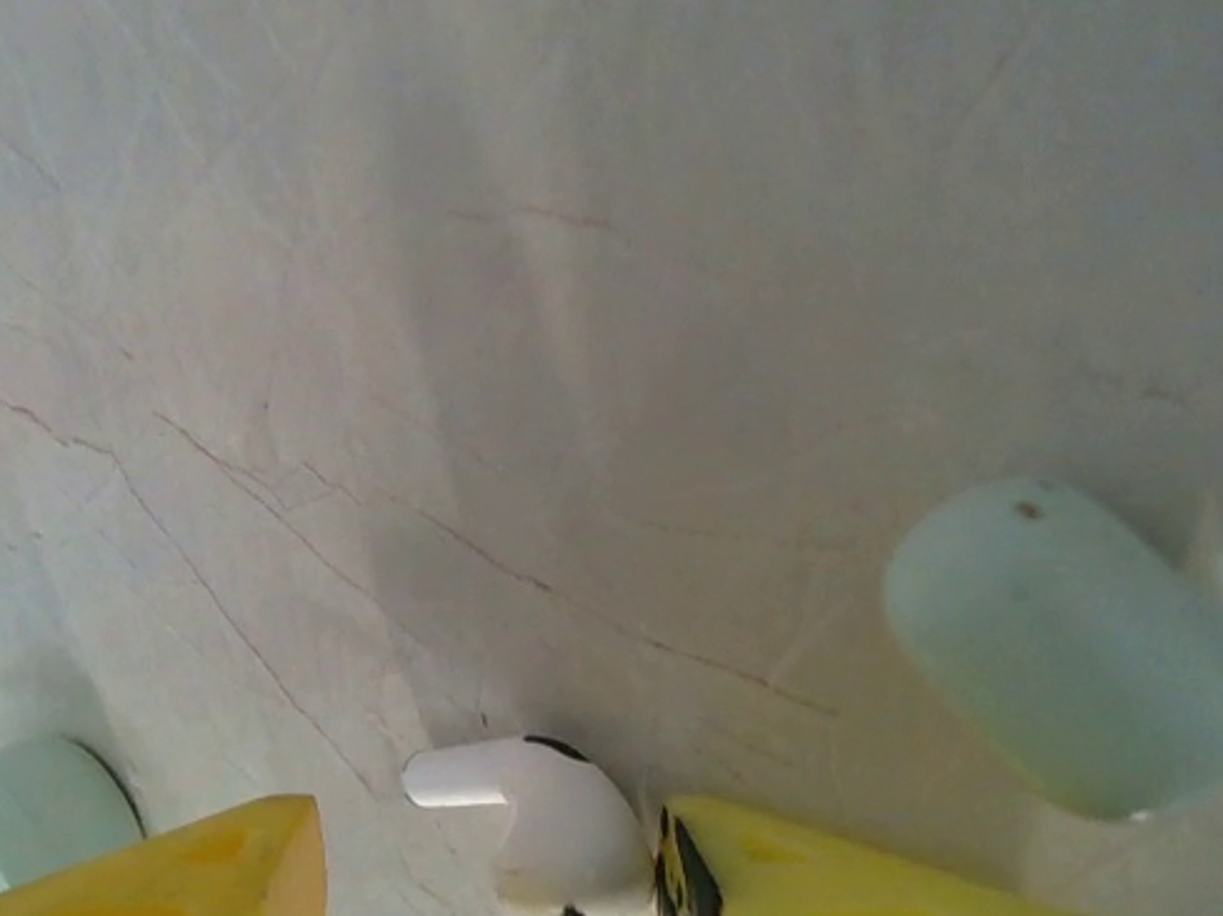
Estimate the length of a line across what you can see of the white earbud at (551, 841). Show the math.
Actual size ≈ 1.5 cm
Opposite edges: (496, 886), (617, 789)
Size in the image = √((617 − 496)² + (886 − 789)²) = 155 px
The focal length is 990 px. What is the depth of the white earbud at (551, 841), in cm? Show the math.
Distance = focal length × actual size ÷ size in the image = 990 × 1.5 ÷ 155 = 9.6 cm
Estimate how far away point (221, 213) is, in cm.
10.8
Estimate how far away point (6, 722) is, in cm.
19.7
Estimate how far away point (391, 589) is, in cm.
10.9
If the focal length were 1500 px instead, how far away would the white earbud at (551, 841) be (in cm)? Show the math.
Distance = focal length × actual size ÷ size in the image = 1500 × 1.5 ÷ 155 = 14.5 cm
